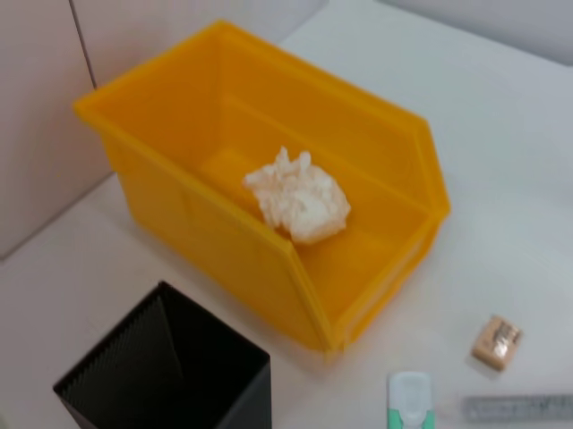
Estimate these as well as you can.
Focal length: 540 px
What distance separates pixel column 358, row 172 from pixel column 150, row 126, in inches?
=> About 6.2 inches
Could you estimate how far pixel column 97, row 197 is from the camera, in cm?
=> About 46.7 centimeters
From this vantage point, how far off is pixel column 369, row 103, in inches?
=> About 14.4 inches
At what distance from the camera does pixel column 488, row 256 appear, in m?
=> About 0.431 meters
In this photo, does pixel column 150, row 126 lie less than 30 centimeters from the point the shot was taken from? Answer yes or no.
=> No
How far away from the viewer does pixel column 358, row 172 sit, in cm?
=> About 40.5 centimeters
